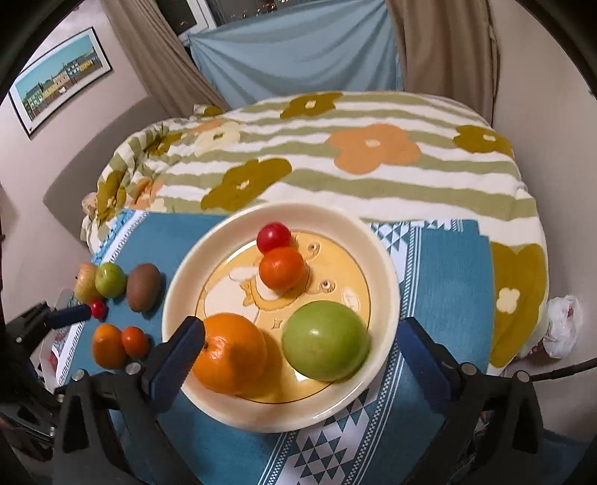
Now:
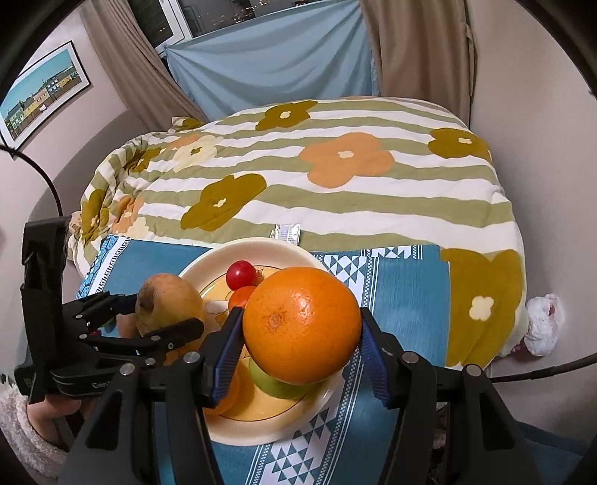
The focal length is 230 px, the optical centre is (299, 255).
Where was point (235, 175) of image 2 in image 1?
[259, 159]
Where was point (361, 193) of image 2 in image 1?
[389, 181]
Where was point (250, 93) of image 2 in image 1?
[274, 83]
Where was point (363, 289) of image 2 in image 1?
[407, 258]
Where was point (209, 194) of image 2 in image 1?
[232, 176]
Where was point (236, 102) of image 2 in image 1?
[259, 92]
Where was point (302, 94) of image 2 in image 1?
[326, 86]
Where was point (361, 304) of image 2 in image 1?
[404, 274]
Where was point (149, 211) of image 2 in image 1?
[168, 193]
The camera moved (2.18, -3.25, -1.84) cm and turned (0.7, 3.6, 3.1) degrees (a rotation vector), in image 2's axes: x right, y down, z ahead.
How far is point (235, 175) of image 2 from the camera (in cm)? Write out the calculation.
Match in image 1: (259, 159)
Lens distortion: too large to triangulate
Estimated depth ≈ 71.2 cm
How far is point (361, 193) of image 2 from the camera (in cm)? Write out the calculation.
Match in image 1: (389, 181)
Lens distortion: too large to triangulate
Estimated depth ≈ 54.7 cm
